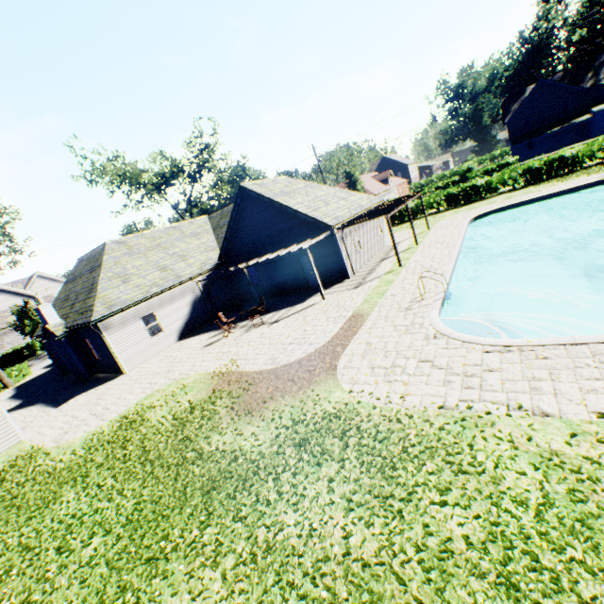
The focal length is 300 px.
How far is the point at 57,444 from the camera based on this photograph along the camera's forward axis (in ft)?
37.9

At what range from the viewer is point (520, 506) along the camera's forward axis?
412cm

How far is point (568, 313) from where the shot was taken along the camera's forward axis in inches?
451

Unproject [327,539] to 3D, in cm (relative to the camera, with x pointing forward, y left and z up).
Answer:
(463, -38, -364)

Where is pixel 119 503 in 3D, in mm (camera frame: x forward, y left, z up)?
(7070, 4275, -4717)

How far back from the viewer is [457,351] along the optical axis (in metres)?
7.91

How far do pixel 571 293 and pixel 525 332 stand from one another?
633 centimetres

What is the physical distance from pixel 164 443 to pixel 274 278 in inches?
572

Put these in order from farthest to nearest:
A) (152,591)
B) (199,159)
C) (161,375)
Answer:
1. (199,159)
2. (161,375)
3. (152,591)

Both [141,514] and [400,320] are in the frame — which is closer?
[141,514]

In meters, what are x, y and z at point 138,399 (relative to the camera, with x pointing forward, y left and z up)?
(12.81, 6.95, -4.14)

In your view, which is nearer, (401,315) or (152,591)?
(152,591)

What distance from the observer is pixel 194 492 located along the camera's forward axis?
649 centimetres

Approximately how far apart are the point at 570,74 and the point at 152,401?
75503 mm

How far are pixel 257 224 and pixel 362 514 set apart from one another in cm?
1866

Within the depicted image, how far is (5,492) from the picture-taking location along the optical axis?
952 cm

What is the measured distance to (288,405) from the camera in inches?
331

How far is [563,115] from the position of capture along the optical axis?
4956 cm

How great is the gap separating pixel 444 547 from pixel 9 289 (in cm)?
6621

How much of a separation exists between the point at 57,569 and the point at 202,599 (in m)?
3.81

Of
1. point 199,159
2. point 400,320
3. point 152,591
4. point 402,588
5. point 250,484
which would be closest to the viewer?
point 402,588

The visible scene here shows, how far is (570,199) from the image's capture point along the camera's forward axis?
811 inches

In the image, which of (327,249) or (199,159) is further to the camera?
(199,159)
